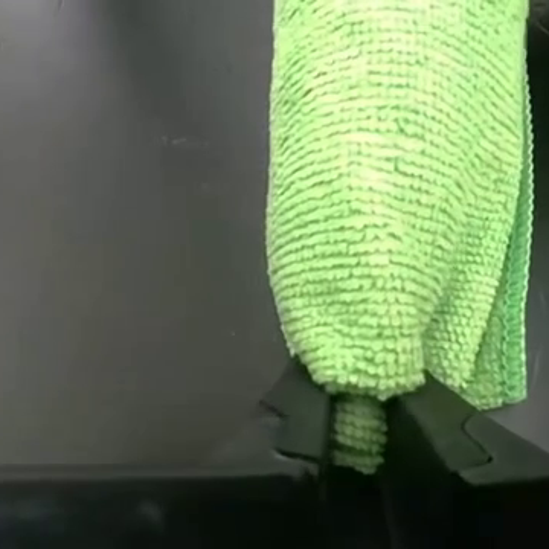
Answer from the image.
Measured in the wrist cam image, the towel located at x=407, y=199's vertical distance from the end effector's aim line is 37 millimeters up.
